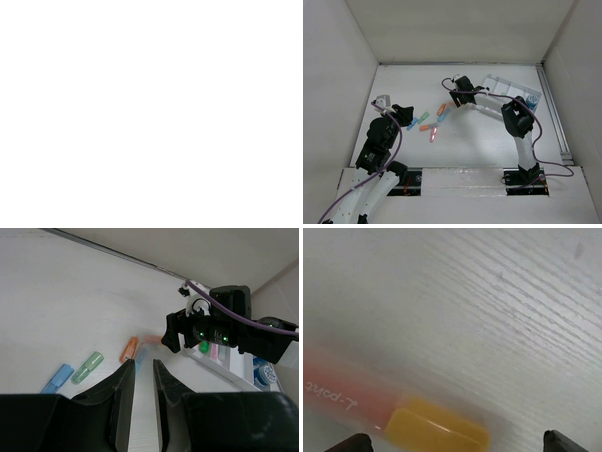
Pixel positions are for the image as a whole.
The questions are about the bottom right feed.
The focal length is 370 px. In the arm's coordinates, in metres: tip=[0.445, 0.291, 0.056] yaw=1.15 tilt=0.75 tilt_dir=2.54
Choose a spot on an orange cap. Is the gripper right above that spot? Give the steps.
Orange cap: pixel (437, 434)
Where the gripper would land: (454, 434)
Error right in the picture ≈ -0.008 m
Error up in the picture ≈ 0.000 m
Picture right, in the arm's axes = (cos(yaw), sin(yaw)) = (cos(1.15), sin(1.15)) = (0.408, 0.913)
Picture up, in the arm's axes = (-sin(yaw), cos(yaw)) = (-0.913, 0.408)
Move = error right × picture right + error up × picture up = -0.008 × (0.408, 0.913) + 0.000 × (-0.913, 0.408) = (-0.003, -0.007) m
Goal = tip + move = (0.445, 0.291) + (-0.003, -0.007) = (0.442, 0.284) m
Length of the move = √((-0.003)² + (-0.007)²) = 0.008 m
Lined up (within 0.02 m)? 0.008 < 0.02, so yes
